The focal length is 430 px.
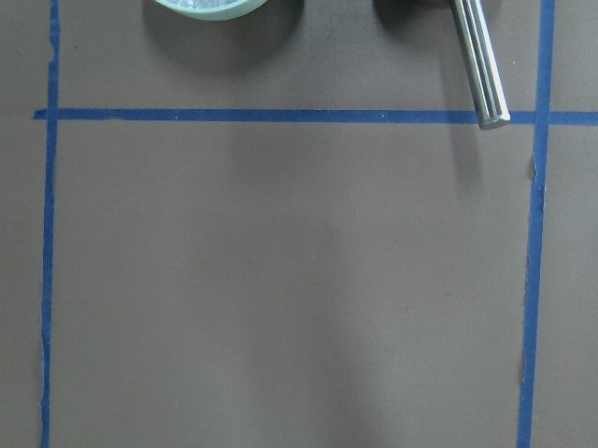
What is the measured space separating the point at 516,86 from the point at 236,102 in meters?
0.22

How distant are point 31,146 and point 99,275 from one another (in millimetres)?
130

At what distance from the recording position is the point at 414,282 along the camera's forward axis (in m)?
0.34

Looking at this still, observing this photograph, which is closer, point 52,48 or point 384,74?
point 384,74

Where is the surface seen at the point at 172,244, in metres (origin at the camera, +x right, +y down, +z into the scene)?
(-0.108, 0.018, 0.365)

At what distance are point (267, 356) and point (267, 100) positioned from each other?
8.28 inches

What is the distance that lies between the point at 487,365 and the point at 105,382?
31.9 cm

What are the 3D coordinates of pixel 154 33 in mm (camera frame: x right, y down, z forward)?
(-122, -159, 362)

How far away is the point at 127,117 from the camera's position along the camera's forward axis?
36.7 cm

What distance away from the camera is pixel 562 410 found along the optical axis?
329 mm

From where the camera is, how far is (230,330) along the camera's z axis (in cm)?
36.0

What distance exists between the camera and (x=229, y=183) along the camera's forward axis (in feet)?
1.17

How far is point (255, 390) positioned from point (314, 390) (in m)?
0.05

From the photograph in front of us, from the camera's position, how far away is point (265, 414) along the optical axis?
1.174 feet

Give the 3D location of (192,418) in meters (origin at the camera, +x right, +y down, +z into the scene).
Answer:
(-0.092, 0.166, 0.366)

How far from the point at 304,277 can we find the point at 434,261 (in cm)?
10.4

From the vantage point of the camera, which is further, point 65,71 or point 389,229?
point 65,71

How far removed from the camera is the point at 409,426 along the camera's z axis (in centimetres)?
34.4

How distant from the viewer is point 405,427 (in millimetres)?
344

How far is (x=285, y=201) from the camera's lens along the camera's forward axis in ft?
1.16
